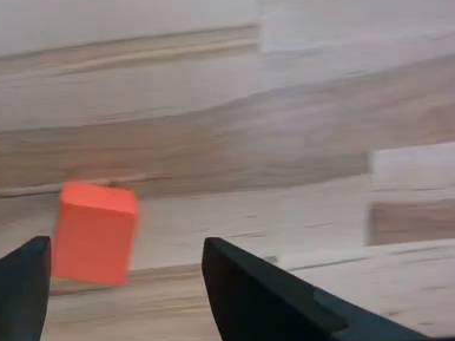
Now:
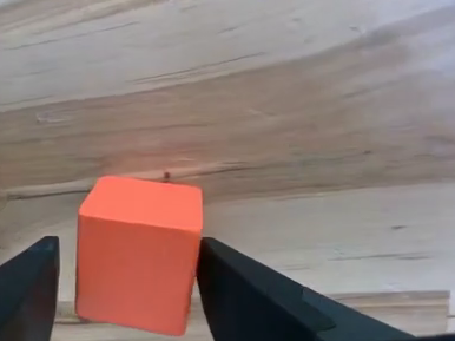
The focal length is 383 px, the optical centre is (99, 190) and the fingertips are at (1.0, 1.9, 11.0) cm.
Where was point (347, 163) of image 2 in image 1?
[221, 177]
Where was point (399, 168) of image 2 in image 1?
[251, 180]
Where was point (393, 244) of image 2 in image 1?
[248, 227]
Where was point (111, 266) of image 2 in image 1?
[83, 238]
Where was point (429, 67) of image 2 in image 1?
[264, 123]
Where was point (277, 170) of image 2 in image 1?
[180, 180]
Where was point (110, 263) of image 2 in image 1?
[82, 236]
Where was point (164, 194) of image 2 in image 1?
[112, 193]
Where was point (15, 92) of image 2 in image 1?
[6, 118]
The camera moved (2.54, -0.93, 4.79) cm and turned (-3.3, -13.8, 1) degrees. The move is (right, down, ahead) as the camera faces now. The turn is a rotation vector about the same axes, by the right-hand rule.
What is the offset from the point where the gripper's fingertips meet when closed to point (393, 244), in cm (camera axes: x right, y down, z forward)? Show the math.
In image 1: (248, 227)
Lens distortion: small
Without the rotation = (248, 227) rotated by (3.3, 13.8, -1) degrees = (367, 204)
Parallax in y = 204 - 244 = -40 px
Pixels from centre = 204 - 190 = 14 px
Depth = (focal length · move down - pixels from centre · move ahead) / parallax = (383 · (-0.93) - 14 · 4.79) / (-40) = (-356.19 - 67.06) / (-40) = -423.25 / (-40) = 10.6 cm
Right of the camera = (x - centre x) · depth / focal length = (393 - 99) · 10.6 / 383 = 8.1 cm
Down from the camera = (y - centre y) · depth / focal length = (244 - 190) · 10.6 / 383 = 1.5 cm
Offset = (right, down, depth) - fingertips = (8.1, 1.5, 10.6) - (1.0, 1.9, 11.0) = (7.1, -0.4, -0.4) cm
Would closing now pinch that exact spot? no
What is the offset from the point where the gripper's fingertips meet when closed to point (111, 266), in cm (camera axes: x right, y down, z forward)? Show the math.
In image 1: (83, 238)
Lens distortion: small
Without the rotation = (83, 238) rotated by (3.3, 13.8, -1) degrees = (177, 216)
Parallax in x = 177 - 111 = 66 px
Pixels from centre = 177 - 99 = 78 px
Depth = (focal length · move right - pixels from centre · move ahead) / parallax = (383 · 2.54 - 78 · 4.79) / 66 = (972.82 - 373.62) / 66 = 599.2 / 66 = 9.1 cm
Right of the camera = (x - centre x) · depth / focal length = (111 - 99) · 9.1 / 383 = 0.3 cm
Down from the camera = (y - centre y) · depth / focal length = (266 - 190) · 9.1 / 383 = 1.8 cm
Offset = (right, down, depth) - fingertips = (0.3, 1.8, 9.1) - (1.0, 1.9, 11.0) = (-0.7, -0.1, -1.9) cm
Would closing now pinch that exact spot? yes
